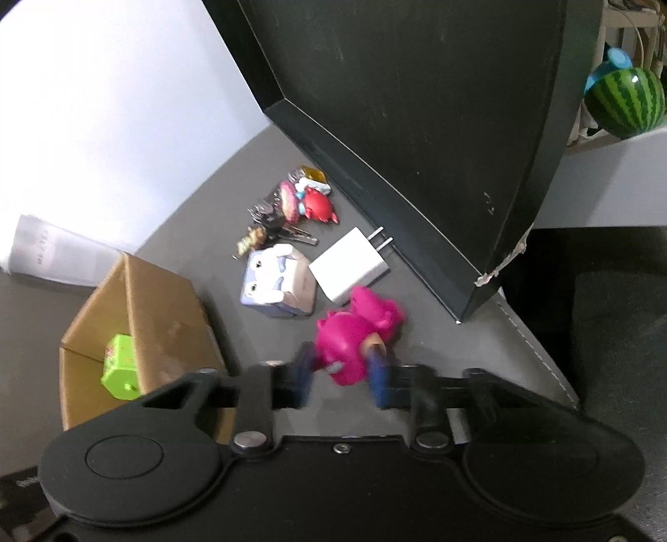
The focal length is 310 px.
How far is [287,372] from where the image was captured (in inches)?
4.04

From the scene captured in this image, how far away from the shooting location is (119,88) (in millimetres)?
228

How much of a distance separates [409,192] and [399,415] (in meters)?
0.162

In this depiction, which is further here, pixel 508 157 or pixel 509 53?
pixel 508 157

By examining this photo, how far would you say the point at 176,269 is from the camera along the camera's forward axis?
325mm

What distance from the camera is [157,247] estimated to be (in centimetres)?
35.8

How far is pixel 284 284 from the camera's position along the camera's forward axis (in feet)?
0.717

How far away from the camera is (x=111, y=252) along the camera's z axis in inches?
13.98

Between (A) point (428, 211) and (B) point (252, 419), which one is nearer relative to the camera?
(B) point (252, 419)

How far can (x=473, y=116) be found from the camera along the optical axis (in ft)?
0.362

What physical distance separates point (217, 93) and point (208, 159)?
0.095 meters

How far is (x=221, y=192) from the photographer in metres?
0.346

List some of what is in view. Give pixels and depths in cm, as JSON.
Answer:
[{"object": "white plug-in charger", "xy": [350, 266], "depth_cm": 22.6}, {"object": "grey mat", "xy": [234, 183], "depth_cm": 34.2}, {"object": "pale blue cube-shaped toy", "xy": [277, 285], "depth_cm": 21.8}]

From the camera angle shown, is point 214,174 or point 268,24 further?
point 214,174

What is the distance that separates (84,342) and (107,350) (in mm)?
30

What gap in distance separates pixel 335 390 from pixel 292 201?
16.6 centimetres

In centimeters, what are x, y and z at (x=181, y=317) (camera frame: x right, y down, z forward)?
(-13.2, 3.3, 22.6)

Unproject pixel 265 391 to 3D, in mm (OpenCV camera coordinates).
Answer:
(-21, 32, 80)
